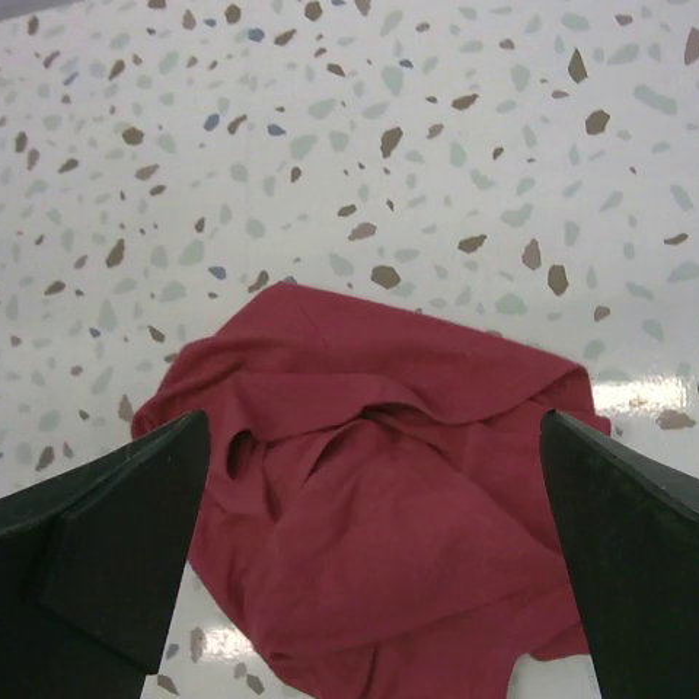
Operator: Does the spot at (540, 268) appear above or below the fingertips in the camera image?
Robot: above
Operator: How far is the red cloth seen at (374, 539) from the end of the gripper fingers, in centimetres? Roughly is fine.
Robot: 20
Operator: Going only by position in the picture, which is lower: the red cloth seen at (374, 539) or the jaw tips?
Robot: the red cloth seen at (374, 539)
